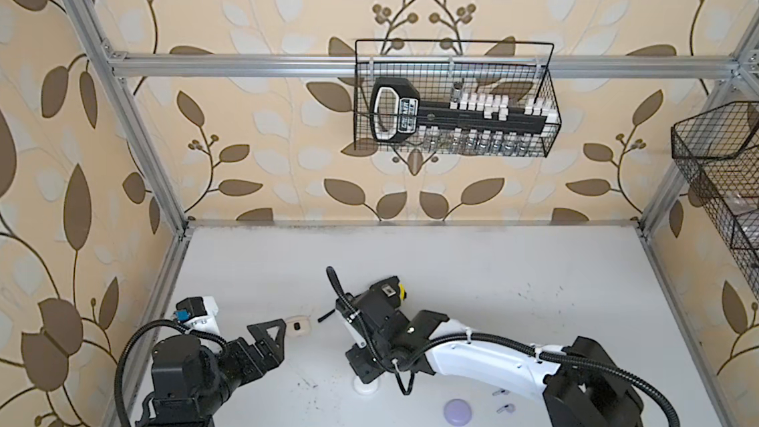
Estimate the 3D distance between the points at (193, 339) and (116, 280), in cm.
51.4
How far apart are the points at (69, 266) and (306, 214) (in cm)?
54.0
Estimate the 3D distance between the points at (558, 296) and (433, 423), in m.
0.42
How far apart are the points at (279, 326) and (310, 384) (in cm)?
24.6
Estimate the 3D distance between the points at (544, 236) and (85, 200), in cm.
99.7
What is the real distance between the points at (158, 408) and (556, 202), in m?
0.99
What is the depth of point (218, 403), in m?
0.64
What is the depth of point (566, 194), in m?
1.19
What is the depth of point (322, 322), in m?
1.04
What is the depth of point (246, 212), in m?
1.25
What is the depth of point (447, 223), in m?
1.26
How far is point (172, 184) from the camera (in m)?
1.18
